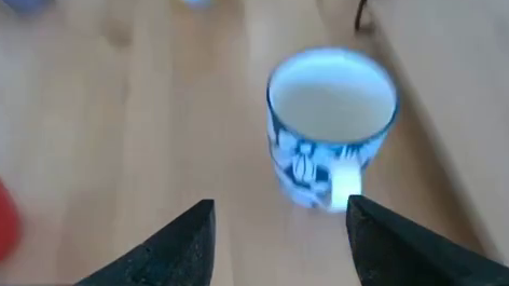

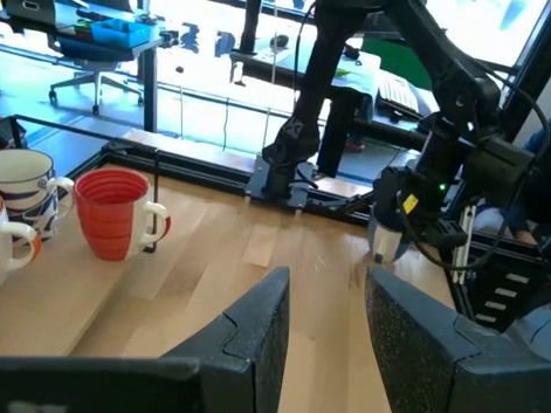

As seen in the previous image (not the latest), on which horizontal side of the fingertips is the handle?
right
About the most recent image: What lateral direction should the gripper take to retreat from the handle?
right
